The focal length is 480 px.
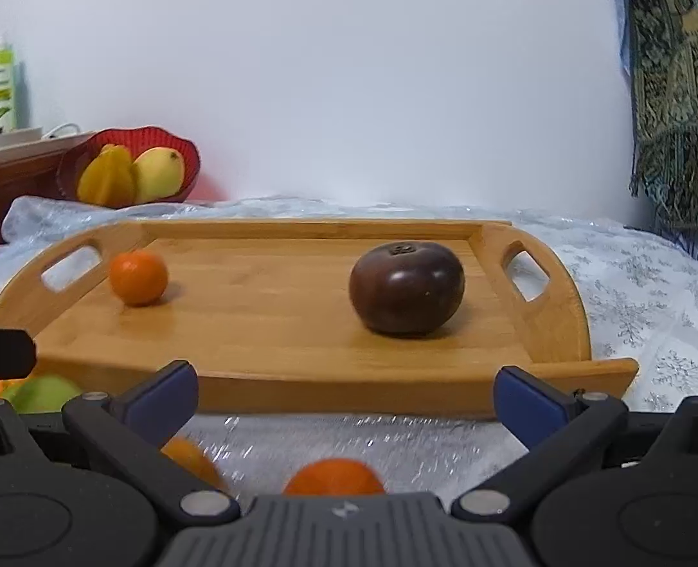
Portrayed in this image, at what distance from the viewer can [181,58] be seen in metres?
0.700

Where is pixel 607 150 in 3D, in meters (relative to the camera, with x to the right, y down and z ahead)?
(0.426, -0.212, 0.686)

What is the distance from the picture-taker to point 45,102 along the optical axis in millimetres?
742

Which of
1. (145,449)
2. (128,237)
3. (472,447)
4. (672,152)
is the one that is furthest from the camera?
(672,152)

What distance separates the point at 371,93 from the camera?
0.698 m

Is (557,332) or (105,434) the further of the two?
(557,332)

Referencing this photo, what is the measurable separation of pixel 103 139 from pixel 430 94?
521 millimetres

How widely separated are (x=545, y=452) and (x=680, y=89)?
2.287ft

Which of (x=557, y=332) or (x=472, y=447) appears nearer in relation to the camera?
(x=472, y=447)

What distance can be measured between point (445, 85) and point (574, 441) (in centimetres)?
70.2

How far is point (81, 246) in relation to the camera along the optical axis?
34.9cm

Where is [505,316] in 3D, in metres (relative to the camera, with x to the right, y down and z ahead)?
(0.096, 0.021, 0.284)

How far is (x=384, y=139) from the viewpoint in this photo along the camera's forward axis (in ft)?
2.369

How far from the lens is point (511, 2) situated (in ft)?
2.036

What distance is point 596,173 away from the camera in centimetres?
70.1

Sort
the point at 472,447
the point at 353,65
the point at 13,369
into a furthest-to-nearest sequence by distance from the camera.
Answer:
1. the point at 353,65
2. the point at 472,447
3. the point at 13,369

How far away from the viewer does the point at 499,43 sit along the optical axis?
0.648 metres

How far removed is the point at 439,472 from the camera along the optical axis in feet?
0.600

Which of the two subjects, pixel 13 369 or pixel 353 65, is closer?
pixel 13 369

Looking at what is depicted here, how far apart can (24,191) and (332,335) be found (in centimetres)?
53.6

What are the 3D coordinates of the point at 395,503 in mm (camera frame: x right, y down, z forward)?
(6, 30, 60)

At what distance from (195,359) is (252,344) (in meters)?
0.033

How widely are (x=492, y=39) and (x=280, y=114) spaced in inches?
14.02
